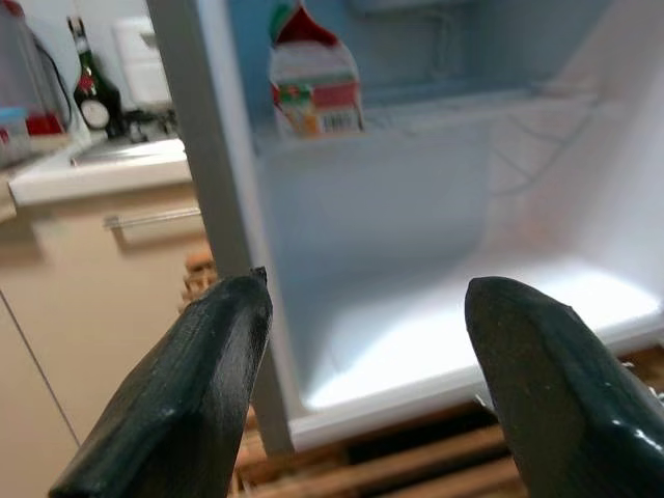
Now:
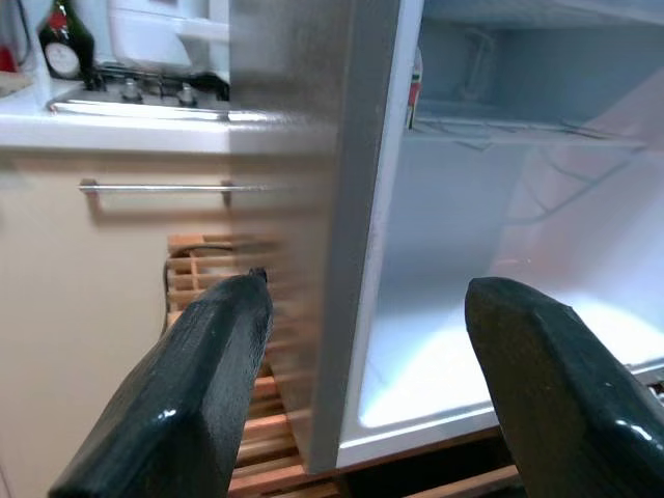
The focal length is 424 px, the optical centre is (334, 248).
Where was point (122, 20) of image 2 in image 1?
[135, 70]
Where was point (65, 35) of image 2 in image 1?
[94, 92]
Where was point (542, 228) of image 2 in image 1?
[530, 197]
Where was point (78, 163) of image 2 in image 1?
[99, 205]
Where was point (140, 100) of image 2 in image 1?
[146, 140]
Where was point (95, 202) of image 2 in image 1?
[120, 235]
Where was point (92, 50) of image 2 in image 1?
[119, 100]
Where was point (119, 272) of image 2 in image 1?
[152, 293]
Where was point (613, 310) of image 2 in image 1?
[605, 272]
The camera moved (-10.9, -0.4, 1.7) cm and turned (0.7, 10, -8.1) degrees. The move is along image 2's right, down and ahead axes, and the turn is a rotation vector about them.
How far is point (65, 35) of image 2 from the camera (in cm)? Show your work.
Match in image 1: (94, 92)
Lens distortion: small
Without the rotation = (94, 92) rotated by (-0.7, -10, 8.1) degrees = (15, 38)
Shift in x = 15 − 65 = -50 px
Pixels from centre = 15 − 334 = -319 px
Depth = (focal length × move right − pixels from centre × move ahead) / shift = (424 × (-10.9) − (-319) × 1.7) / (-50) = (-4621.6 − (-542.3)) / (-50) = -4079.3 / (-50) = 81.6 cm
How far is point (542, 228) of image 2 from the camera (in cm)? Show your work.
Match in image 1: (530, 197)
Lens distortion: small
Without the rotation = (530, 197) rotated by (-0.7, -10, 8.1) degrees = (451, 227)
Shift in x = 451 − 542 = -91 px
Pixels from centre = 451 − 334 = 117 px
Depth = (focal length × move right − pixels from centre × move ahead) / shift = (424 × (-10.9) − 117 × 1.7) / (-91) = (-4621.6 − 198.9) / (-91) = -4820.5 / (-91) = 53.0 cm
